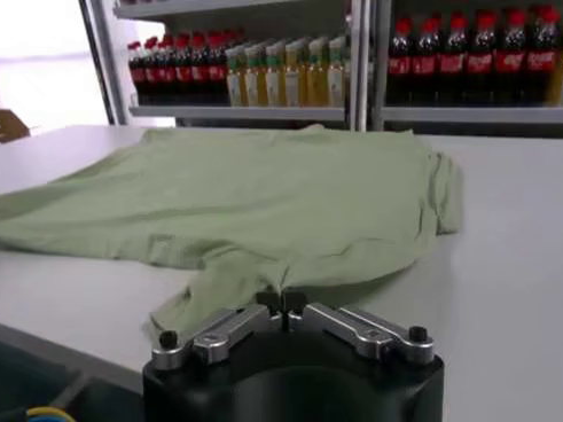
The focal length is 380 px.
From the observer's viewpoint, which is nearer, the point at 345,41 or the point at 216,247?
the point at 216,247

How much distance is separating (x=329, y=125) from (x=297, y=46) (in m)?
0.335

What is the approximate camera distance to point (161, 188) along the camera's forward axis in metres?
0.532

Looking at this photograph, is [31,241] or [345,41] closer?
[31,241]

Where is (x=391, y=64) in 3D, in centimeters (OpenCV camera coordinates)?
(32.3, -43.0, 113.0)

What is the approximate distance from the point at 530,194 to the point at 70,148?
79.6 cm

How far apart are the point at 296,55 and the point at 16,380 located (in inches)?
52.64

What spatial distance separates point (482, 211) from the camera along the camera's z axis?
42.0cm

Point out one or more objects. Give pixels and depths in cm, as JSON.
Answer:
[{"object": "cloth", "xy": [245, 195], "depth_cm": 48.0}]

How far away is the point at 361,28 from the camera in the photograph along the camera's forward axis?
102.7cm

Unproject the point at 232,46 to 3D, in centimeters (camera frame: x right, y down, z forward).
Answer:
(-18.0, -59.6, 137.8)

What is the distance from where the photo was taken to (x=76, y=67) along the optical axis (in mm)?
2399

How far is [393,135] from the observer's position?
25.50 inches

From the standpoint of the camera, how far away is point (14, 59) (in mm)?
2551

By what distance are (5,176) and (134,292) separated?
48.4 centimetres

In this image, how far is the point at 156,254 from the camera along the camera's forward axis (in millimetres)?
372

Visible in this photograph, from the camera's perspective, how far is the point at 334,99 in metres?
1.229

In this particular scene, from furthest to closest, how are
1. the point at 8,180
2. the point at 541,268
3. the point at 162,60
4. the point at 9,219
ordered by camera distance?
the point at 162,60 → the point at 8,180 → the point at 9,219 → the point at 541,268
